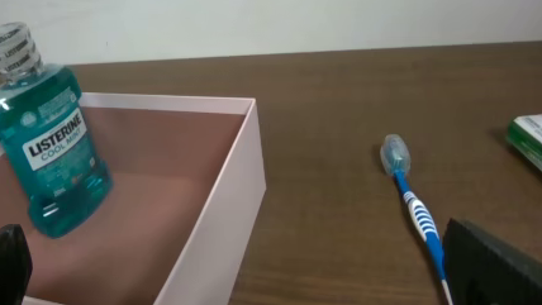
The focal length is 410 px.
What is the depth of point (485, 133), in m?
0.395
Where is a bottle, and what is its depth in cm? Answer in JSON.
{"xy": [31, 112], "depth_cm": 29.7}
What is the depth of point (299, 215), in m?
0.335
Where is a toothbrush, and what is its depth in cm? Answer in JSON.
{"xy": [394, 148], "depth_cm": 35.8}
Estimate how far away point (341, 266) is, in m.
0.287
